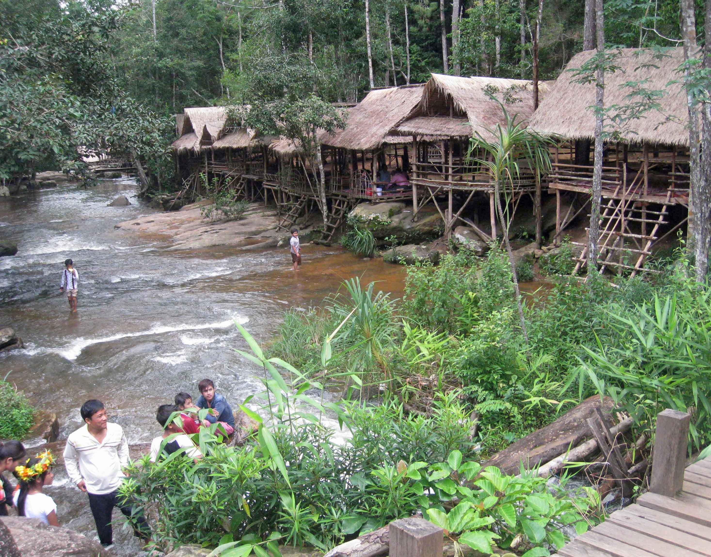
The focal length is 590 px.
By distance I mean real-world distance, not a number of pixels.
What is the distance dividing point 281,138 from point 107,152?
8.60 metres

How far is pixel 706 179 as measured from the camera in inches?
327

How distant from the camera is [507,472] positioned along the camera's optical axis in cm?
439

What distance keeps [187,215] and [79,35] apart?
36.7ft

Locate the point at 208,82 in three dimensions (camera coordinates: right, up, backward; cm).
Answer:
(-891, 1191, -3566)

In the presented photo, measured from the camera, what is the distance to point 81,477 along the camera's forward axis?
4.21m

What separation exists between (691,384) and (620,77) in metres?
10.6

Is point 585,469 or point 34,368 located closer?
point 585,469

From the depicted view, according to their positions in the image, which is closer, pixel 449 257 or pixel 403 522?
pixel 403 522

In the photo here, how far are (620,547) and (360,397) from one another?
237 cm

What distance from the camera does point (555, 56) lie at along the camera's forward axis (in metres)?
22.6

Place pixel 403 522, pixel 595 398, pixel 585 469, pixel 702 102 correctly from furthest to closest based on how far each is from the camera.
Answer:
pixel 702 102 → pixel 595 398 → pixel 585 469 → pixel 403 522

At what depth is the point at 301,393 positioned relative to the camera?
3.57 meters

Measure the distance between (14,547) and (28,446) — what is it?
5.29 meters

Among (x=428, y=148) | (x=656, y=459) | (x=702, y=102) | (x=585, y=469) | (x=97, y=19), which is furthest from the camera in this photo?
(x=428, y=148)

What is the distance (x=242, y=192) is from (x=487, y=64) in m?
12.0

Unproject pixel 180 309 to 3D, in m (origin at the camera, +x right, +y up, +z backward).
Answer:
(-3.71, -0.65, -12.44)

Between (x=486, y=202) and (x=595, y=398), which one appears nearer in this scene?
(x=595, y=398)

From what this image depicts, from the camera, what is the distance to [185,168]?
3133 cm

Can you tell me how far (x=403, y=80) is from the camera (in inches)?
1158

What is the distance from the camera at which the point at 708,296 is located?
5.54 metres

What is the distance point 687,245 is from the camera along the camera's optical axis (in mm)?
8094

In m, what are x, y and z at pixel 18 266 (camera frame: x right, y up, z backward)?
(-9.86, 0.35, -17.17)
